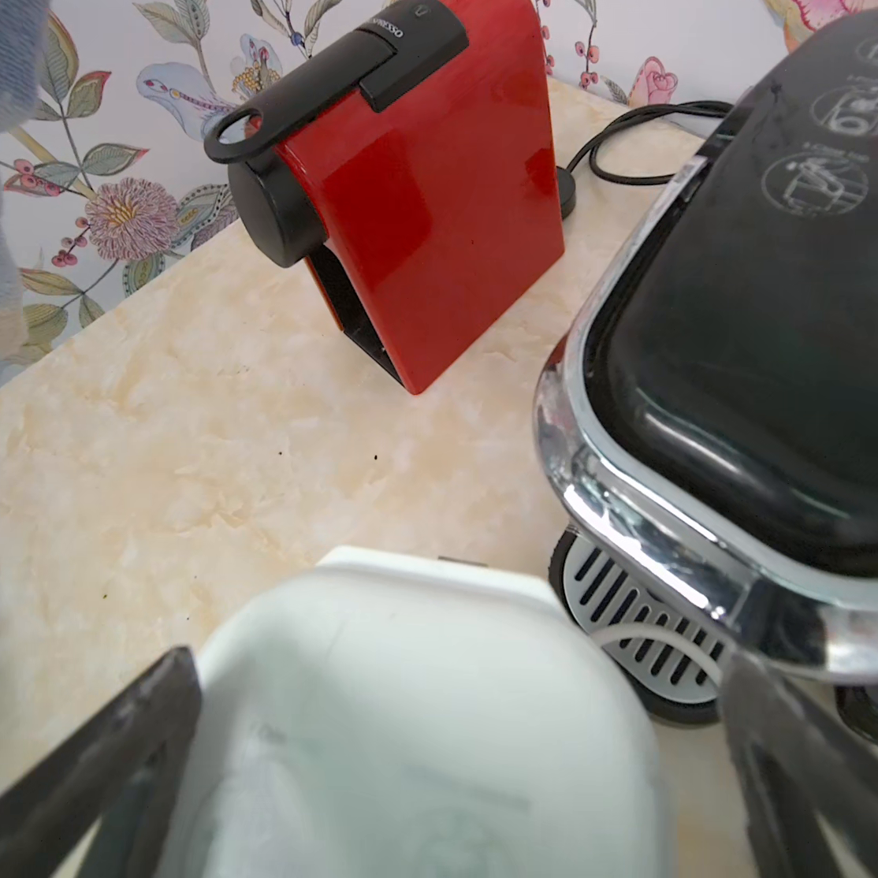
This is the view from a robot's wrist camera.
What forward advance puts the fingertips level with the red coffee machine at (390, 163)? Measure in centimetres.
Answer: I'd say 24 cm.
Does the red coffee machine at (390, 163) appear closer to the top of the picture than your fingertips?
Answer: Yes.
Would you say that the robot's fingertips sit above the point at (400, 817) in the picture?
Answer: Yes.
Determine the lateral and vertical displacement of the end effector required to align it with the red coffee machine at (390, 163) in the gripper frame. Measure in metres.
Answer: The gripper should go 0.04 m to the left and 0.06 m up.
